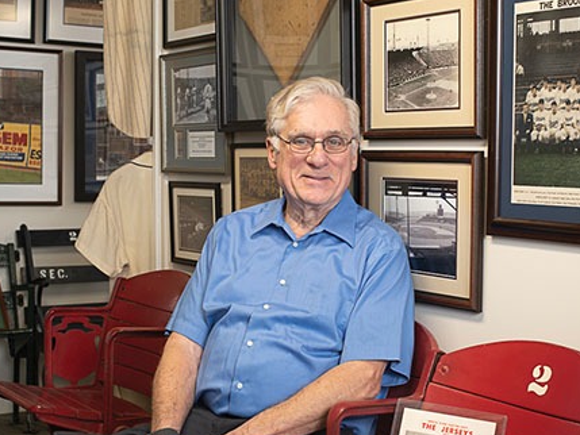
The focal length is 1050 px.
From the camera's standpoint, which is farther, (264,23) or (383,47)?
(264,23)

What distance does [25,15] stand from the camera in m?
5.48

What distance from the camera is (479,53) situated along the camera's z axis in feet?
8.13

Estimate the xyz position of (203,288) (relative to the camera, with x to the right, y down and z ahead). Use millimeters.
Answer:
(-231, 190, 2809)

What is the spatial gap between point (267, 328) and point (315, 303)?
14 centimetres

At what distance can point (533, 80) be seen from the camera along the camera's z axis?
2.33 metres

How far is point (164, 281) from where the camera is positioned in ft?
12.0

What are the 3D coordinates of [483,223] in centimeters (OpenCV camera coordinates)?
(46, 1, 251)

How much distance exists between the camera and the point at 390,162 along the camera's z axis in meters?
2.82

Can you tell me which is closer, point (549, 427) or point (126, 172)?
point (549, 427)

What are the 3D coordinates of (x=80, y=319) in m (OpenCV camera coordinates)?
(-0.76, 0.37, 3.84)

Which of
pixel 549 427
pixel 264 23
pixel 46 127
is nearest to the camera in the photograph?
pixel 549 427

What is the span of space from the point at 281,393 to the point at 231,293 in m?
0.31

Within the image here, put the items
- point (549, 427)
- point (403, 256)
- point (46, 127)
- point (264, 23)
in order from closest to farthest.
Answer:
point (549, 427), point (403, 256), point (264, 23), point (46, 127)

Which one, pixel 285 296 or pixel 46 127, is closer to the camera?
pixel 285 296

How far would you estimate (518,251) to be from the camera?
2429mm

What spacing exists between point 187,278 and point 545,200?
1.60 meters

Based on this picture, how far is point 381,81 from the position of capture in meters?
2.82

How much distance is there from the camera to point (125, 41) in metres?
4.16

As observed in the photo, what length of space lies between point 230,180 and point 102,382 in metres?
0.93

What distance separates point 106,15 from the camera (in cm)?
425

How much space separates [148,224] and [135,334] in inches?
35.7

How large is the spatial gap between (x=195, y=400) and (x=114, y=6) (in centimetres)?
200
